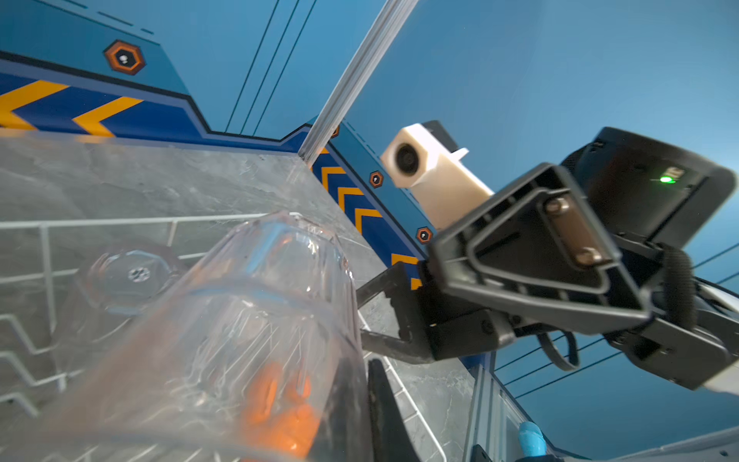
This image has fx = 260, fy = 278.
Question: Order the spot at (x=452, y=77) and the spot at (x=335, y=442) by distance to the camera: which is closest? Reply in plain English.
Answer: The spot at (x=335, y=442) is in front.

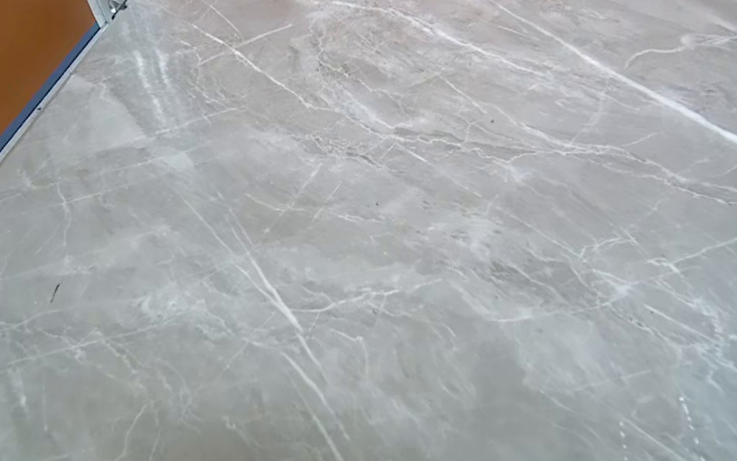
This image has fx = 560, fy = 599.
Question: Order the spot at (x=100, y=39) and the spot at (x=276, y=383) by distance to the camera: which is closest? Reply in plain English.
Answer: The spot at (x=276, y=383) is in front.

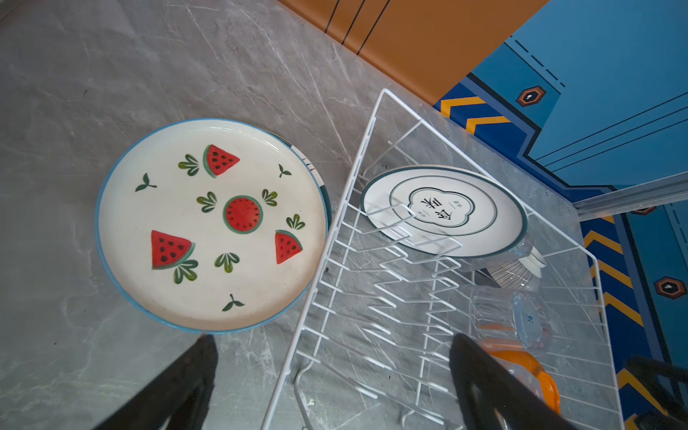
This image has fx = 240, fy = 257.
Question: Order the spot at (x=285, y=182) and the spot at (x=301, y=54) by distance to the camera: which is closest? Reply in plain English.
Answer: The spot at (x=285, y=182) is in front.

